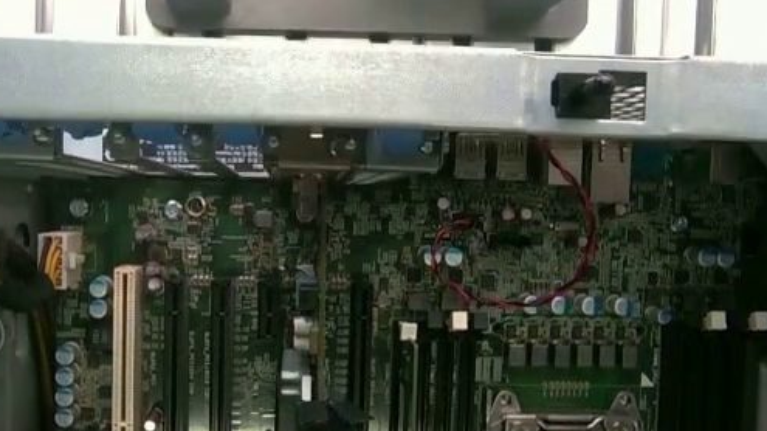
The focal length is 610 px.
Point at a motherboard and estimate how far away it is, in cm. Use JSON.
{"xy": [257, 298], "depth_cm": 27.1}
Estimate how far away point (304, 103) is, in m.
0.121
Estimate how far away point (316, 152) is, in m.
0.162
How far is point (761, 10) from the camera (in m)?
0.297
